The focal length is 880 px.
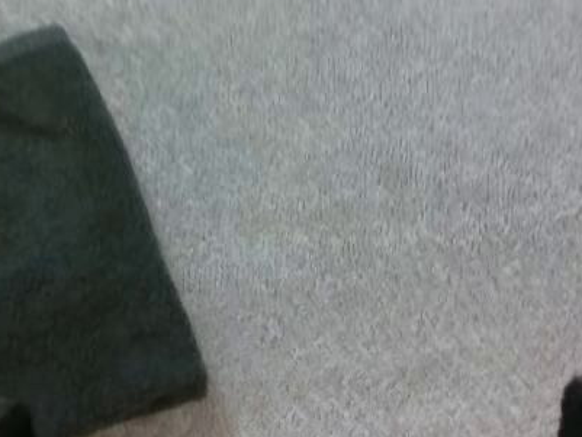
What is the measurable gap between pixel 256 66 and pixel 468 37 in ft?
0.292

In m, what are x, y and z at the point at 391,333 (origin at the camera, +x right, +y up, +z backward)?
(0.039, -0.045, -0.350)

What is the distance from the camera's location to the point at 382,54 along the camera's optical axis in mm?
366

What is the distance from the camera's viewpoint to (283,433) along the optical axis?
0.340 meters

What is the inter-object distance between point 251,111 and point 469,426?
0.151 metres

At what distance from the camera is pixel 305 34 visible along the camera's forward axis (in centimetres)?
36.4

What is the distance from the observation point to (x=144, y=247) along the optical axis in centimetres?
32.4

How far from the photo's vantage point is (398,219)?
0.357m

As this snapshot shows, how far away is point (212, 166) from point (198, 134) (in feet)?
0.047

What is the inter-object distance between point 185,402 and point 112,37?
149mm

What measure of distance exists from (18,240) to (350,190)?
0.130 metres

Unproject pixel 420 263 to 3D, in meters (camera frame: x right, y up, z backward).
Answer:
(0.052, -0.018, -0.356)

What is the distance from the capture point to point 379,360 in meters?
0.348

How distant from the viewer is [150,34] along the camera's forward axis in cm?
35.8

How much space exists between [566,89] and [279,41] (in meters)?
0.120

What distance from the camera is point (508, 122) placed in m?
0.368

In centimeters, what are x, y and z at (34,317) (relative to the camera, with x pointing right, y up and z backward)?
(-9.3, -3.6, -31.9)

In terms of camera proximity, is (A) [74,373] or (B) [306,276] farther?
(B) [306,276]

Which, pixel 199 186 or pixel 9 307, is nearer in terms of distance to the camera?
pixel 9 307

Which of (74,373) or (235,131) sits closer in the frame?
(74,373)

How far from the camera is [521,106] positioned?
0.369 m
